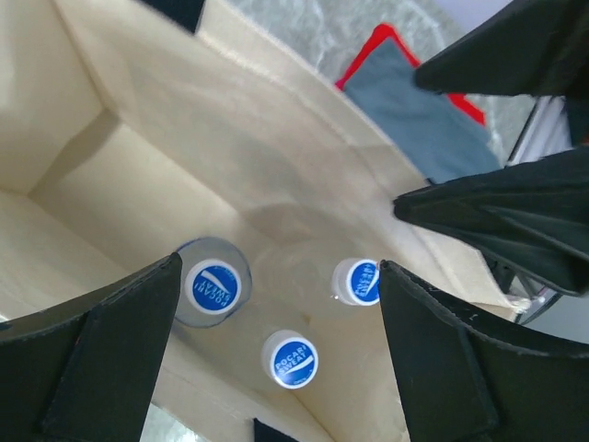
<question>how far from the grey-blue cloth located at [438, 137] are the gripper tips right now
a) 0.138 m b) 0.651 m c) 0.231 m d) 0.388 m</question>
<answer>d</answer>
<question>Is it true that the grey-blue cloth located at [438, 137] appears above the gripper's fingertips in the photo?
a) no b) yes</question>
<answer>b</answer>
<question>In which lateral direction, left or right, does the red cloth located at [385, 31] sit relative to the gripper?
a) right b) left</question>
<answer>a</answer>
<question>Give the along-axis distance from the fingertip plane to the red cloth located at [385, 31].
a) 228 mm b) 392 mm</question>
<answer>b</answer>
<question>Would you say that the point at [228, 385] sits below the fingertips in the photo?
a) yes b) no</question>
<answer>a</answer>
